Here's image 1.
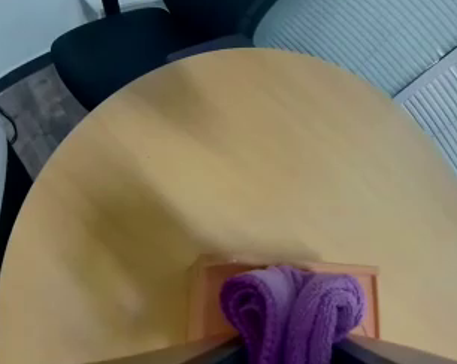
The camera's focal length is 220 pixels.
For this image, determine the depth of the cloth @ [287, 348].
Around 6.8 centimetres.
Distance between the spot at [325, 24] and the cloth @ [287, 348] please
Just about 89.7 centimetres.
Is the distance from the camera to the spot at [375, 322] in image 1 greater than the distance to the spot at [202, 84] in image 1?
no
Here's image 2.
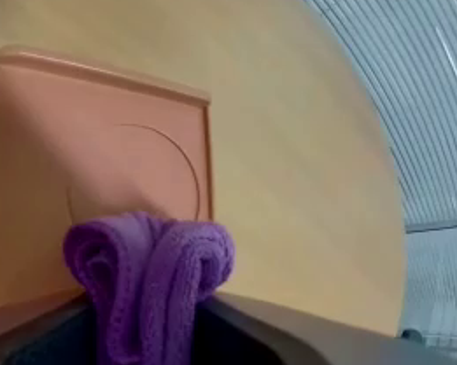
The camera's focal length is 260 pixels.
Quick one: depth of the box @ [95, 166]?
12.8 centimetres from the camera.
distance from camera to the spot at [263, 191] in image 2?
Somewhere near 32.1 centimetres.
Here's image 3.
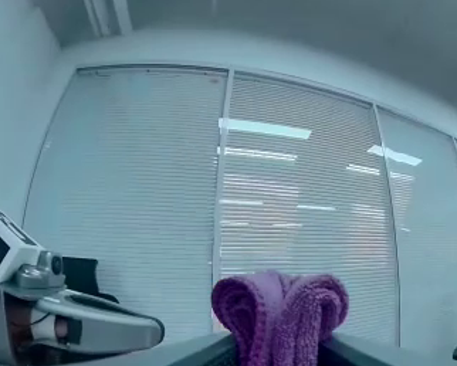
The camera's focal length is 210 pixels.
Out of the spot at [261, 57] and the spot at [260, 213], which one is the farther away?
I think the spot at [261, 57].
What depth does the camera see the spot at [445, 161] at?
It's about 134.0 centimetres away.
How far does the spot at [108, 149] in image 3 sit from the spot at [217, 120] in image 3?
It's about 63.1 centimetres.
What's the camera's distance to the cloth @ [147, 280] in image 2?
I'd say 8.3 centimetres.
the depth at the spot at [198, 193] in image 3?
Depth: 111.8 centimetres.
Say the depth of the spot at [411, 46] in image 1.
49.2 centimetres from the camera.
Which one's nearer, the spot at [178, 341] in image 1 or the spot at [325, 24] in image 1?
Should be the spot at [178, 341] in image 1.
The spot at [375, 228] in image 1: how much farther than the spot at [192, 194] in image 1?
That's about 4.5 centimetres.
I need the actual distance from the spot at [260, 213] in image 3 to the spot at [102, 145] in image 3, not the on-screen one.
Somewhere around 95.8 centimetres.
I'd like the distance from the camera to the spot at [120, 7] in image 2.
Close to 23.5 centimetres.
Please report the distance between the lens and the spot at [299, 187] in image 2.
It's about 37.4 centimetres away.
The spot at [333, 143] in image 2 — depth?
The camera is 47.0 centimetres from the spot at [333, 143] in image 2.
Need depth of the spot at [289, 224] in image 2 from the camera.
Depth: 34.4 centimetres.
